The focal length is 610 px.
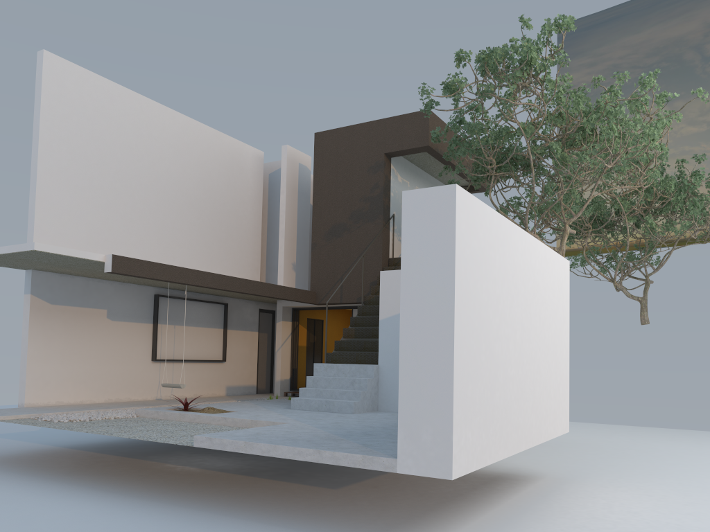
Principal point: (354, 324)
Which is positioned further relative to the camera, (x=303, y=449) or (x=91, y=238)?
(x=91, y=238)

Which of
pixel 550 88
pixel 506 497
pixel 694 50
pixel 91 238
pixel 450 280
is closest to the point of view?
pixel 450 280

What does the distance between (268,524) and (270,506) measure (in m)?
0.73

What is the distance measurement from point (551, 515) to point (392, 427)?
6.78 feet

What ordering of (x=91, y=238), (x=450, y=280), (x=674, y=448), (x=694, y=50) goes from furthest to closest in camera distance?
(x=694, y=50)
(x=674, y=448)
(x=91, y=238)
(x=450, y=280)

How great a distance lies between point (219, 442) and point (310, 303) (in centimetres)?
707

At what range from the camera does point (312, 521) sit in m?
5.90

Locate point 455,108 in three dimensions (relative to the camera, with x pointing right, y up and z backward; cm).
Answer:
(145, 310, -880)

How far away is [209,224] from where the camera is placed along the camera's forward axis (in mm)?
13120

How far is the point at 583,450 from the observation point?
11159 mm

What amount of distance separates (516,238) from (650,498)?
3.60 metres

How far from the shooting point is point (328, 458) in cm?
540

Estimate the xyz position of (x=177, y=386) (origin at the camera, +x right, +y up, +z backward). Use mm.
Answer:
(-2948, -1050, -10186)

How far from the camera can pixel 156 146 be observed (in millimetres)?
11920

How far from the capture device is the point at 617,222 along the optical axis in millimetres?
16197

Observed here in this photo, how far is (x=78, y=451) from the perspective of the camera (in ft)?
31.9

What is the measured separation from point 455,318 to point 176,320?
8.62 metres

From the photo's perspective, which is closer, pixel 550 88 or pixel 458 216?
pixel 458 216

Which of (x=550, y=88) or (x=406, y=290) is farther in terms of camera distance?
(x=550, y=88)

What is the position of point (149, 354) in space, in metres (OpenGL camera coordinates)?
(-3.94, -0.58, -11.73)

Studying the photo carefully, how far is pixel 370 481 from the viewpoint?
7872mm

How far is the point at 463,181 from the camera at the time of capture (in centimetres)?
1482

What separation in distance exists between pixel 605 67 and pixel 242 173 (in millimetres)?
15131
